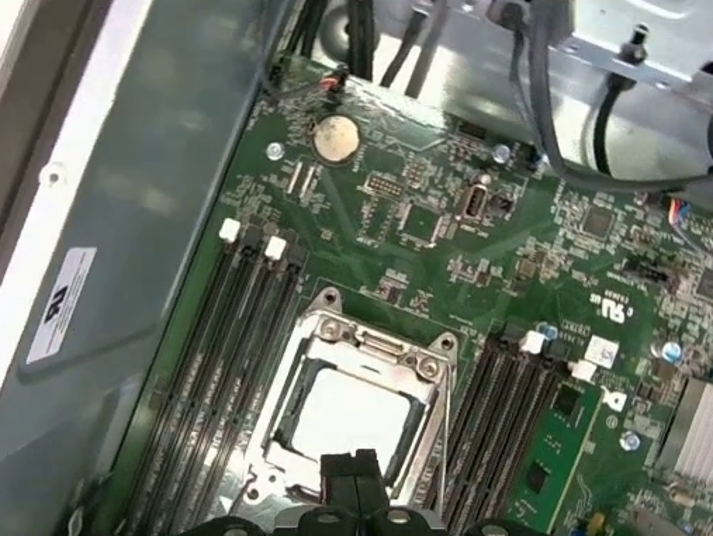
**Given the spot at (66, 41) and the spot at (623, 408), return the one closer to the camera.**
spot at (66, 41)

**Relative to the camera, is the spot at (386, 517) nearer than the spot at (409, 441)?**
yes

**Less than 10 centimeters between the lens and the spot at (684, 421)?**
no

